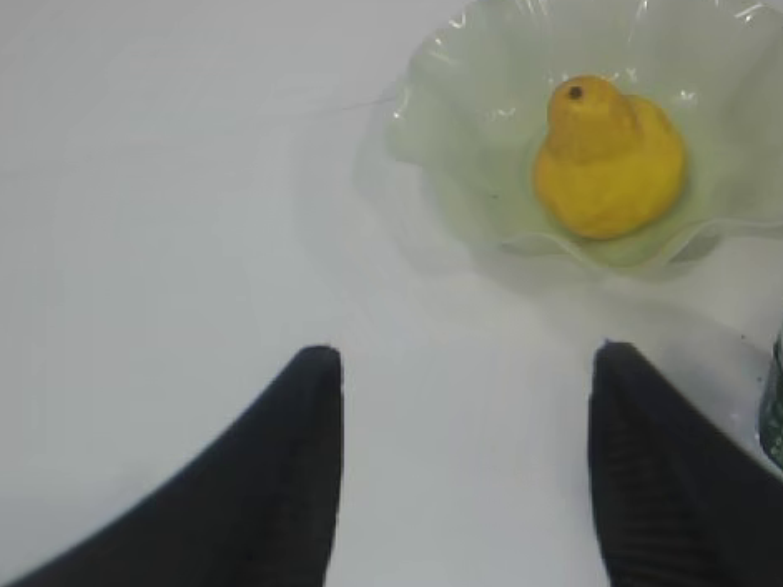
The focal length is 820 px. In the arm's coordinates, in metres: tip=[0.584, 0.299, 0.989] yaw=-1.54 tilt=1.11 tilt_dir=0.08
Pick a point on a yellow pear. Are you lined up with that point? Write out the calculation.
Yellow pear: pixel (607, 157)
Going straight down, the gripper lands: below the image
Error right in the image ~ 0.052 m
Error up in the image ~ 0.206 m
Image right, in the arm's axes = (cos(yaw), sin(yaw)) = (cos(-1.54), sin(-1.54)) = (0.031, -1.000)
Image up, in the arm's axes = (-sin(yaw), cos(yaw)) = (1.000, 0.031)
Move = error right * image right + error up * image up = 0.052 * (0.031, -1.000) + 0.206 * (1.000, 0.031) = (0.208, -0.046) m
Goal = tip + move = (0.584, 0.299) + (0.208, -0.046) = (0.792, 0.253) m
Length of the move = sqrt(0.208**2 + (-0.046)**2) = 0.213 m
Lined up (within 0.02 m)? 0.213 >= 0.02, so no
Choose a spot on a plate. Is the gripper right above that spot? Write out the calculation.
Plate: pixel (466, 90)
Going straight down, the gripper lands: below the image
Error right in the image ~ -0.015 m
Error up in the image ~ 0.299 m
Image right, in the arm's axes = (cos(yaw), sin(yaw)) = (cos(-1.54), sin(-1.54)) = (0.031, -1.000)
Image up, in the arm's axes = (-sin(yaw), cos(yaw)) = (1.000, 0.031)
Move = error right * image right + error up * image up = -0.015 * (0.031, -1.000) + 0.299 * (1.000, 0.031) = (0.299, 0.024) m
Goal = tip + move = (0.584, 0.299) + (0.299, 0.024) = (0.883, 0.323) m
Length of the move = sqrt(0.299**2 + 0.024**2) = 0.300 m
Lined up (within 0.02 m)? 0.300 >= 0.02, so no
